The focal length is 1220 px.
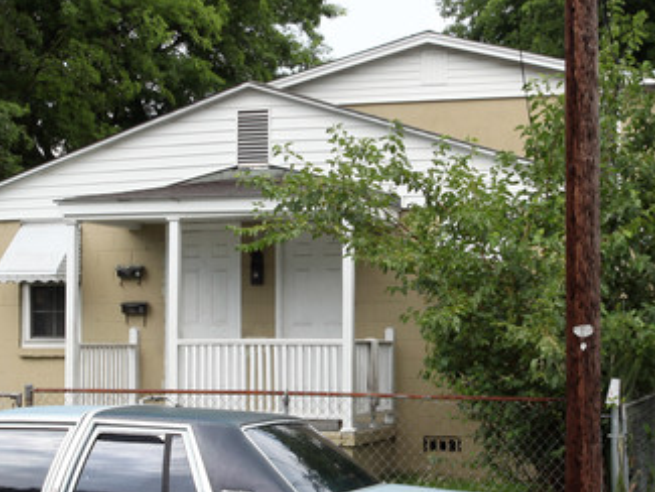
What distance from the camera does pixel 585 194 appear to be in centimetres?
797

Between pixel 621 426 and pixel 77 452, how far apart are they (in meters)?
4.38

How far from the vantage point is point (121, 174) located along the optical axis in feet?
52.7

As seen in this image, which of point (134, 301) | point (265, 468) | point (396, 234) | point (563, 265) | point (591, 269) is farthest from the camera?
point (134, 301)

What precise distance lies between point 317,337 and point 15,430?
843cm

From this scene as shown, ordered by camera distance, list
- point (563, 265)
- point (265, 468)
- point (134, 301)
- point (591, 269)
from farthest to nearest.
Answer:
point (134, 301) > point (563, 265) > point (591, 269) > point (265, 468)

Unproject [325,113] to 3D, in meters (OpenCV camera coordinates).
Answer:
(-0.02, -1.63, 15.21)

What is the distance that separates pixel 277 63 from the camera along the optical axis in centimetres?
3339

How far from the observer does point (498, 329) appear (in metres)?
9.96

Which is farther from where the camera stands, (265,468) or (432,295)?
(432,295)

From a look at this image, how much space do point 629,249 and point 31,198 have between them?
9941mm

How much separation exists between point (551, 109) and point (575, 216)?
2642 millimetres

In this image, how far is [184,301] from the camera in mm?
16071

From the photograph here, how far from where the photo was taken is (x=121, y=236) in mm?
16507

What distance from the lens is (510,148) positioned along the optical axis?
17.1 m

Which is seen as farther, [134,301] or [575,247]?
[134,301]

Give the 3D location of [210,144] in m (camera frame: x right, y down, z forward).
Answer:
(-1.50, -1.30, 15.70)

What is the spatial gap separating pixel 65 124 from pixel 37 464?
19.6m

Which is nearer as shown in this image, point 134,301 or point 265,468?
point 265,468

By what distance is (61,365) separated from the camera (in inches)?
660

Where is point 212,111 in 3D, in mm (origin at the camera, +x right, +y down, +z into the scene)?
(-1474, -1717, 15744)

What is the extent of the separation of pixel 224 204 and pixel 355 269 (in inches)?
73.1

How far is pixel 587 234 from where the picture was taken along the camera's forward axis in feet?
26.1
